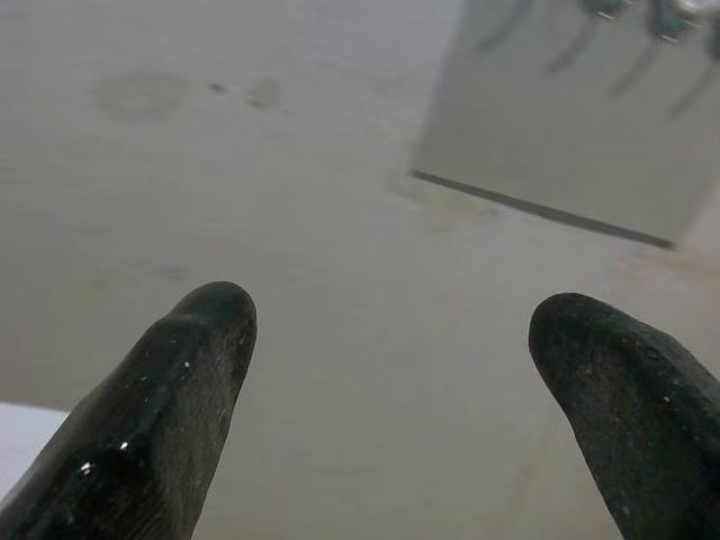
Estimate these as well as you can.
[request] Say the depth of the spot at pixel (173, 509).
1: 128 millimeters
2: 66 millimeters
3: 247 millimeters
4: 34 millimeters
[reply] 2
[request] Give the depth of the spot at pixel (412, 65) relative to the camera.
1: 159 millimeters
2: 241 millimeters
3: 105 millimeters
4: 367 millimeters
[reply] 4
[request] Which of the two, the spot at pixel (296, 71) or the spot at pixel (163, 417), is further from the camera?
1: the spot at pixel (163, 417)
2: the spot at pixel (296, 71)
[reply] 2
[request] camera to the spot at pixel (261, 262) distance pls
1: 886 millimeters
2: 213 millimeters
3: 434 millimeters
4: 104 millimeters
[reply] 3
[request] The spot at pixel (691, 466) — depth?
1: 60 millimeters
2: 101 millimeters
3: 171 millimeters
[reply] 1
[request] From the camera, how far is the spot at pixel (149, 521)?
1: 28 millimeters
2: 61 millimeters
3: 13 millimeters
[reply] 2
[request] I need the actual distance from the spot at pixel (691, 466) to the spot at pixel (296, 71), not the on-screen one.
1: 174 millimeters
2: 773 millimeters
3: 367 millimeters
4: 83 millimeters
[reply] 3
